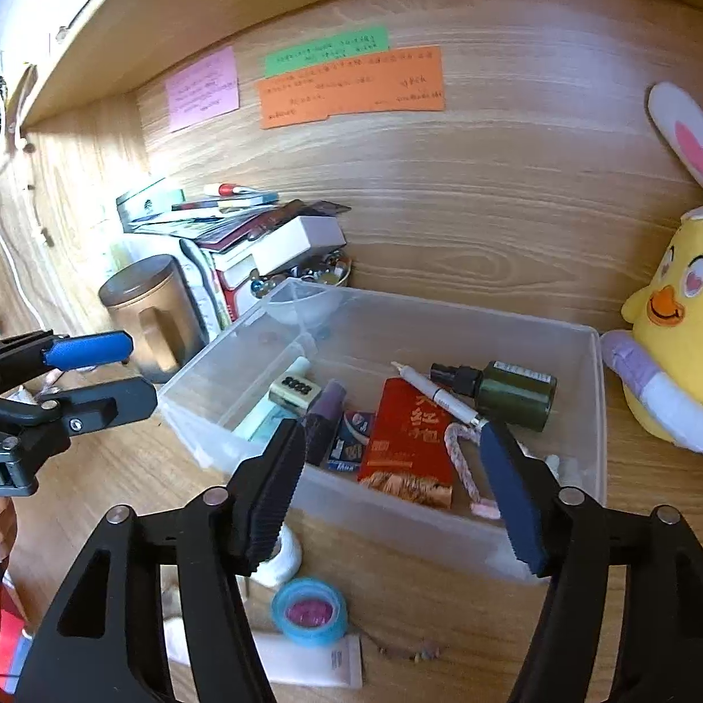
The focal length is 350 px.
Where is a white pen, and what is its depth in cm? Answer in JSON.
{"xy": [468, 415], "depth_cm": 23.8}
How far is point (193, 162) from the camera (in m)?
0.390
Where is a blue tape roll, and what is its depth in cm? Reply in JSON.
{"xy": [310, 598], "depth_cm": 14.4}
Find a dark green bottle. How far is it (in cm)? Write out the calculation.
Pixel: (506, 392)
Edges: (483, 414), (498, 361)
Size in the image = √((498 - 483)² + (414 - 361)²) = 55 px
True size ≈ 3.8 cm
Distance from the camera = focal length · true size / size in the image = 350 · 3.8 / 55 = 24.2 cm
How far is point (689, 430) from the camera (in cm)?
14.3
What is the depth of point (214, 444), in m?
0.187
